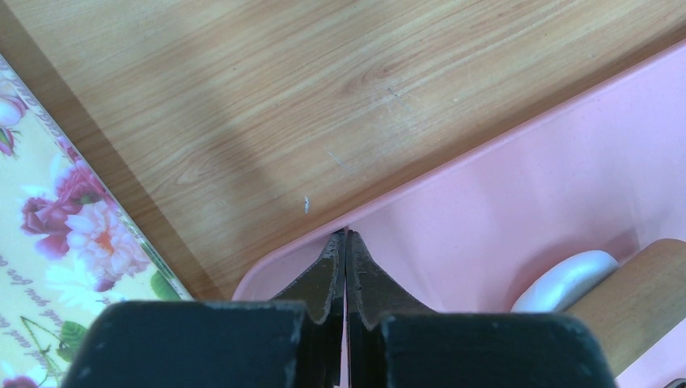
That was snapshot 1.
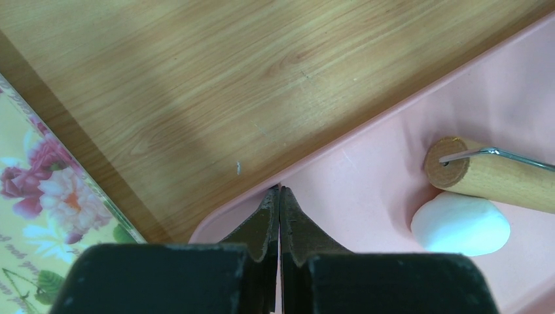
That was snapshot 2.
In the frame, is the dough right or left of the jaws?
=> right
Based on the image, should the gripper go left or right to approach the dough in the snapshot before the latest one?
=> right
